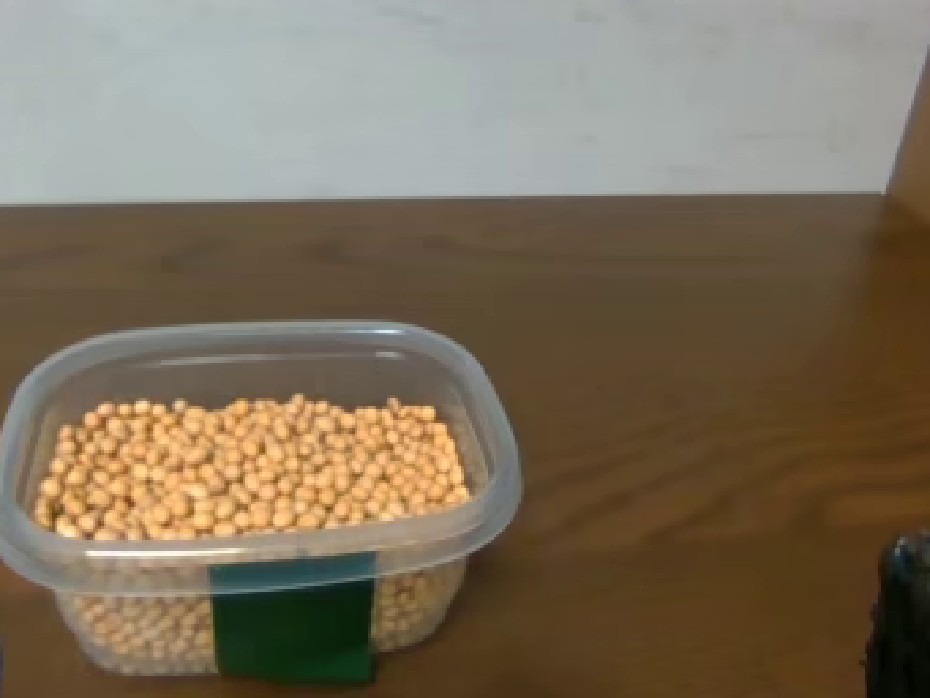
Can you see if the green label @ (293, 633) is left of the fingertips? Answer yes or no.
yes
Is the gripper going to be short of the green label @ (293, 633) even after moving 10 centimetres in the direction it points? Answer yes or no.
yes
